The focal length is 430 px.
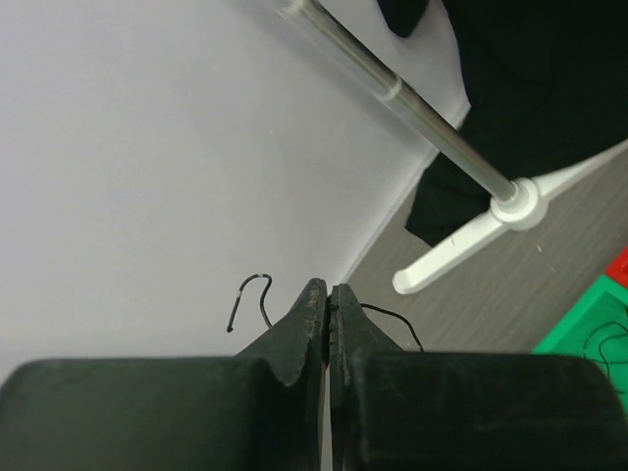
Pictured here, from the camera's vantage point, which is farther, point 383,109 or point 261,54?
point 383,109

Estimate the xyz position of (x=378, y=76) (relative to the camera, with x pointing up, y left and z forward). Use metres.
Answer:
(0.122, -0.049, 0.322)

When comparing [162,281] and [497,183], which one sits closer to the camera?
[497,183]

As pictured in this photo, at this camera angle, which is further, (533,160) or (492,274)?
(492,274)

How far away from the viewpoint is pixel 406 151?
614 mm

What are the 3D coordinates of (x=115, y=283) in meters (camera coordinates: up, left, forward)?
(-0.058, 0.241, 0.525)

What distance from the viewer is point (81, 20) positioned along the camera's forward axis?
1.261ft

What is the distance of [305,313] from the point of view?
0.358 feet

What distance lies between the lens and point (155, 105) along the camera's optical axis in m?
0.445

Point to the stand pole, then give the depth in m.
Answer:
(409,103), 0.344 m

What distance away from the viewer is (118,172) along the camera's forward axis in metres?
0.462

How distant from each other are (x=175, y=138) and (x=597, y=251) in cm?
46.0

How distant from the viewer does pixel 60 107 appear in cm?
41.0

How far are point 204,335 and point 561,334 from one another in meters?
0.467

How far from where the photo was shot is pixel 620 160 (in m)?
0.426

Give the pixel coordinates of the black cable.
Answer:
[269, 280]

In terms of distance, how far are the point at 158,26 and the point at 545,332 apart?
495mm

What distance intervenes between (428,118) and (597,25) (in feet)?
0.678

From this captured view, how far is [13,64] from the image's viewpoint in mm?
379
